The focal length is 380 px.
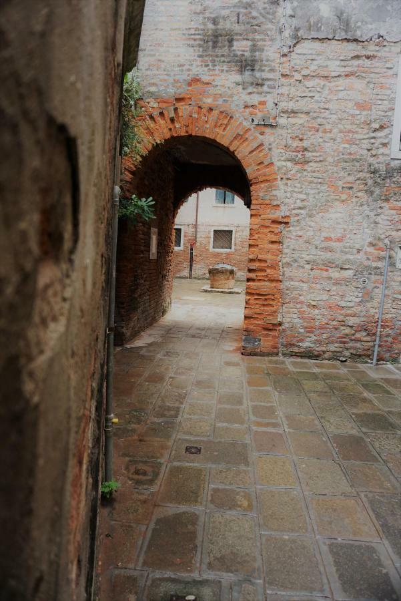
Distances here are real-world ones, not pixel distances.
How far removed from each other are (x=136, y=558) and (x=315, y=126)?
17.4 ft

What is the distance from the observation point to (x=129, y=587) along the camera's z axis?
1.70 meters

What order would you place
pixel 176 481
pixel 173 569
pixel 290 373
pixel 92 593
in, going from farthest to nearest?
pixel 290 373
pixel 176 481
pixel 173 569
pixel 92 593

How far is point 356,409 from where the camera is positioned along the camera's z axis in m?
3.82

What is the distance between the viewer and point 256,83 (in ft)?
17.2

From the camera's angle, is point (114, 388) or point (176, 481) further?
point (114, 388)

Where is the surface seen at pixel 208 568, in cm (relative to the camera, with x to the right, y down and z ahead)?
(4, 127, 182)

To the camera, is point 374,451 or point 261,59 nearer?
point 374,451

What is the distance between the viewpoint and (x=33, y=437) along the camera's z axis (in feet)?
1.75

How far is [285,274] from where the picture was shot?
546 cm

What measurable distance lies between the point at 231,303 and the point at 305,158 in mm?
6969

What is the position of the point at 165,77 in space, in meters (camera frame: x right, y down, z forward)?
(-0.48, -3.10, 5.34)

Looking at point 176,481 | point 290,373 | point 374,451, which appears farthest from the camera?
point 290,373

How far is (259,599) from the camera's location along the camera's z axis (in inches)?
65.8

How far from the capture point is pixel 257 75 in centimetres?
524

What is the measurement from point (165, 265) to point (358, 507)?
668 centimetres

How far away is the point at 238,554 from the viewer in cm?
191

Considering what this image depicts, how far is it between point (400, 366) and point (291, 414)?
263 centimetres

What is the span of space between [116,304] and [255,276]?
2.06m

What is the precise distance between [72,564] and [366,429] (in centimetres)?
308

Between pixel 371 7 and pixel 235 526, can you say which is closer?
pixel 235 526

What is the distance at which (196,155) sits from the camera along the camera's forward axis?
885 centimetres

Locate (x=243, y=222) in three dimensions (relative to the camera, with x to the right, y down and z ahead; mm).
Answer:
(2313, -4181, 20453)
